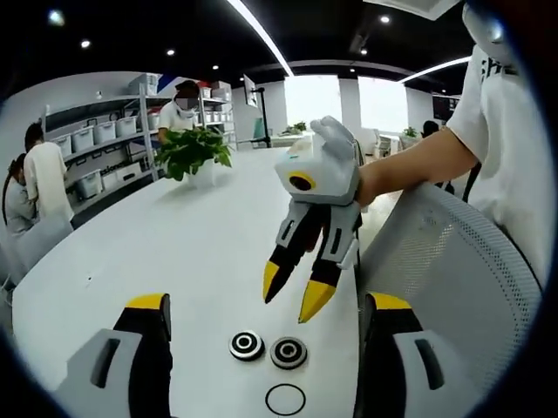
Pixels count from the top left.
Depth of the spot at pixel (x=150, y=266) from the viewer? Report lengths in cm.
33.7

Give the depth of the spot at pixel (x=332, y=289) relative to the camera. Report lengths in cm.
16.1

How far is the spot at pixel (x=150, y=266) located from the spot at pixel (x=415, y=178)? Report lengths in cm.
53.8

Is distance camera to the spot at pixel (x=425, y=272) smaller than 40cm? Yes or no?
Yes

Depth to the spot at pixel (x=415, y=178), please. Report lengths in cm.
21.5

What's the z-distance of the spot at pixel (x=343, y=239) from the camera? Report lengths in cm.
16.9

